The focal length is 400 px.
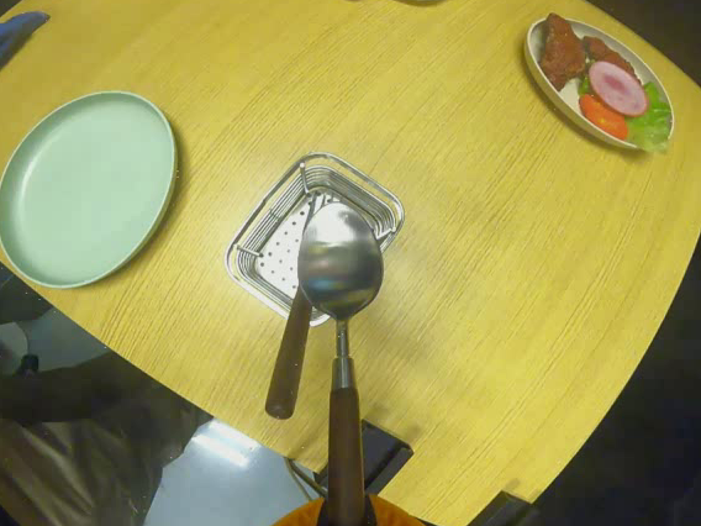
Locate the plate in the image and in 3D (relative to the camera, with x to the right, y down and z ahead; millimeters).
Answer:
[85, 189], at (-254, -98, 332)

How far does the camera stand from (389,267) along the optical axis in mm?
339

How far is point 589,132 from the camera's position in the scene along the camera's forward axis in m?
0.342

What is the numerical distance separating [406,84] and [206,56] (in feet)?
0.666

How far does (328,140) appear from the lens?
1.140 ft

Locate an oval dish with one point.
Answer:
(599, 83)

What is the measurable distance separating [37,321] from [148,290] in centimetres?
116.7

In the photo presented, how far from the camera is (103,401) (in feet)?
1.655

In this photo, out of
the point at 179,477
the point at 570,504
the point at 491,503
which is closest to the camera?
the point at 491,503

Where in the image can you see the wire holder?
(279,241)

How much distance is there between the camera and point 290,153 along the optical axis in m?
0.346

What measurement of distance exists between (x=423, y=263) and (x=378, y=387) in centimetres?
12.8

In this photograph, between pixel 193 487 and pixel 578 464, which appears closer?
pixel 578 464

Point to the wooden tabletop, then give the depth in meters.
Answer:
(501, 256), 0.342 meters

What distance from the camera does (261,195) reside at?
1.123 feet

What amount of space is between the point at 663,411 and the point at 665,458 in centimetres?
10.3

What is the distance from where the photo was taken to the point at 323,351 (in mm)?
334

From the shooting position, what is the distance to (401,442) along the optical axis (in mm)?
311

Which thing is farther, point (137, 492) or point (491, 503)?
point (137, 492)

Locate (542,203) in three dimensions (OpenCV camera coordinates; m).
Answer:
(0.177, -0.072, 0.347)

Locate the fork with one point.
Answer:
[289,359]

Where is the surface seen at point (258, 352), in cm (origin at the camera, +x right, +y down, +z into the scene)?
(-7.9, 8.6, 33.3)
